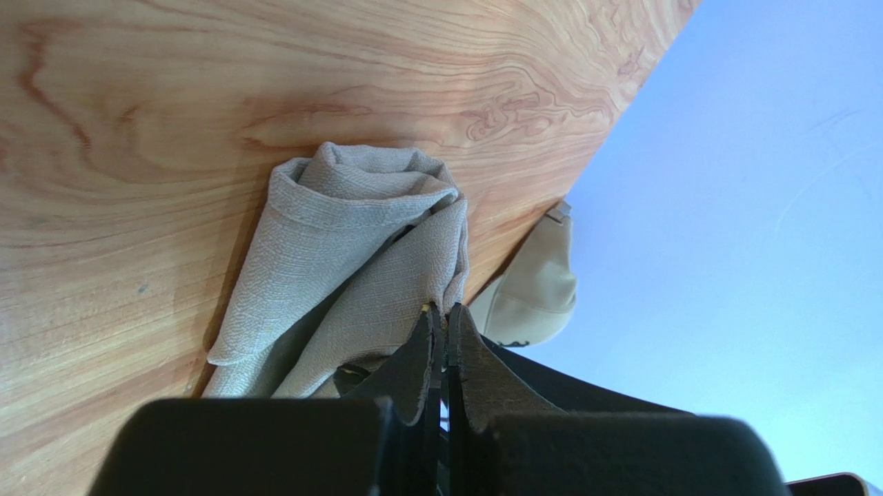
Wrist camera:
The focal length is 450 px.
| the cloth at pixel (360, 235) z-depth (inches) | 6 |
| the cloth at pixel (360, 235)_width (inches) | 3 |
